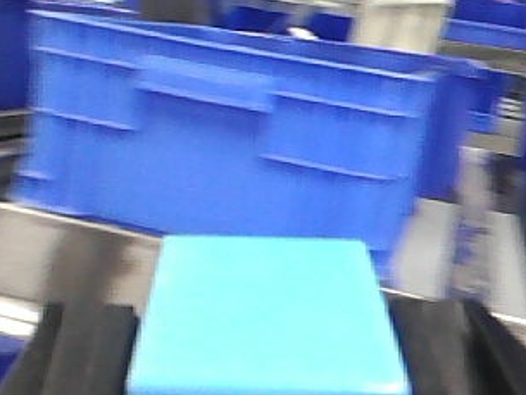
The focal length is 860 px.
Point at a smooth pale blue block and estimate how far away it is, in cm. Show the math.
Pixel: (252, 319)
Edges: (131, 363), (402, 363)
Size in the image = 402 - 131 = 271 px
Actual size: about 3.0 cm
Distance from the camera = focal length * actual size / size in the image = 860 * 3.0 / 271 = 9.5 cm
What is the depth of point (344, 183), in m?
0.657
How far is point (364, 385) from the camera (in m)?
0.093
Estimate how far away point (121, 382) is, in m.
0.096
